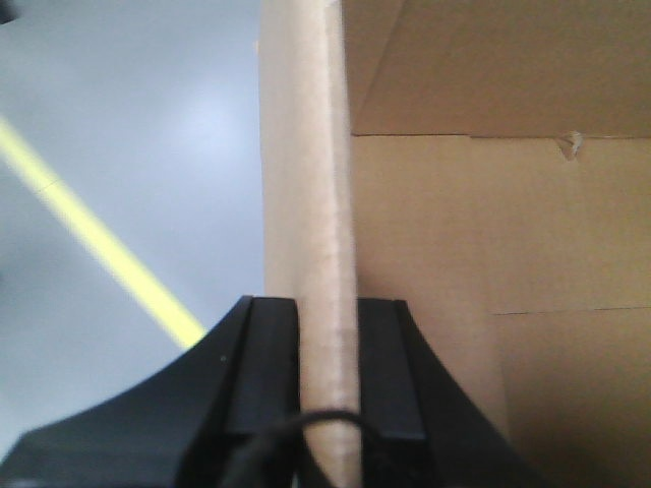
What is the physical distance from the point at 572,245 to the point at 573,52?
139 millimetres

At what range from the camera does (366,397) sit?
80 millimetres

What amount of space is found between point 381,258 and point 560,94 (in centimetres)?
15.1

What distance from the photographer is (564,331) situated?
0.330 meters

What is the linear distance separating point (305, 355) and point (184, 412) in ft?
0.096

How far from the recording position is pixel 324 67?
0.350 ft

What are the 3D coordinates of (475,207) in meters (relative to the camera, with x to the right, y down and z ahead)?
(0.113, -0.009, 0.352)

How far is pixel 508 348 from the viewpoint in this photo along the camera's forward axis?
1.062 ft

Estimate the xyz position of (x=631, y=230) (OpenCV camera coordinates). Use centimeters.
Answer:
(22.8, 0.6, 36.5)

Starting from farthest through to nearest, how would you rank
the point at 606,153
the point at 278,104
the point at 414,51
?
1. the point at 606,153
2. the point at 414,51
3. the point at 278,104

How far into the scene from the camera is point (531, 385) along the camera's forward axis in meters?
0.317

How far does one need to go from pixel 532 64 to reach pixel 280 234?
0.205m

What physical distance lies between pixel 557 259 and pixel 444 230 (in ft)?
0.271

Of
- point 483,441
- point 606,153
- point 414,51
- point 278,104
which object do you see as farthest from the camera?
point 606,153

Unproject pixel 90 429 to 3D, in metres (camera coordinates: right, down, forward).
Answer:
(-0.028, 0.026, 0.063)

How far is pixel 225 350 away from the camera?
0.282 feet

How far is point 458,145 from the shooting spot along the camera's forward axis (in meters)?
0.362

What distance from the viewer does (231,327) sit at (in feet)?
0.311

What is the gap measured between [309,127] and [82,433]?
7.0cm

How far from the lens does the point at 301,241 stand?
0.107 meters

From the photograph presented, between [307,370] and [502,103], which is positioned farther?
[502,103]

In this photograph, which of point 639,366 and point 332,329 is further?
point 639,366

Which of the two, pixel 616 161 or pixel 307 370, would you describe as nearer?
pixel 307 370
